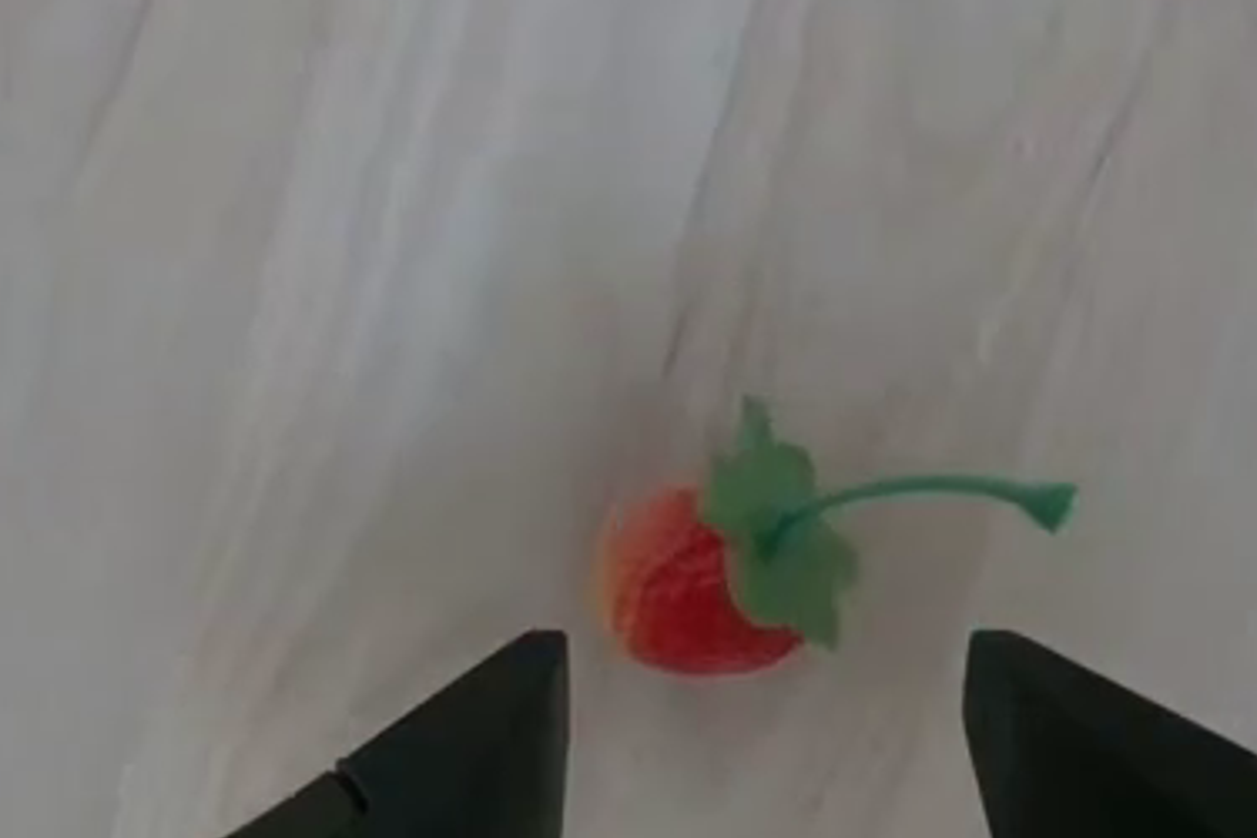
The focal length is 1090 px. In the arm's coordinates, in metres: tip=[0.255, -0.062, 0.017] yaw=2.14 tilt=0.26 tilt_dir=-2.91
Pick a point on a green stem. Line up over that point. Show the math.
Green stem: at (940, 487)
Going straight down, the gripper lands at: (760, 658)
Gap right in the image ≈ 0.025 m
Gap up in the image ≈ 0.017 m
Image right, in the arm's axes = (cos(yaw), sin(yaw)) = (cos(2.14), sin(2.14)) = (-0.539, 0.842)
Image up, in the arm's axes = (-sin(yaw), cos(yaw)) = (-0.842, -0.539)
Move = gap right × image right + gap up × image up = 0.025 × (-0.539, 0.842) + 0.017 × (-0.842, -0.539) = (-0.028, 0.012) m
Goal = tip + move = (0.255, -0.062) + (-0.028, 0.012) = (0.227, -0.050) m
Distance to move = √((-0.028)² + 0.012²) = 0.030 m
Lined up to begin with (within 0.02 m)? 0.030 ≥ 0.02, so no
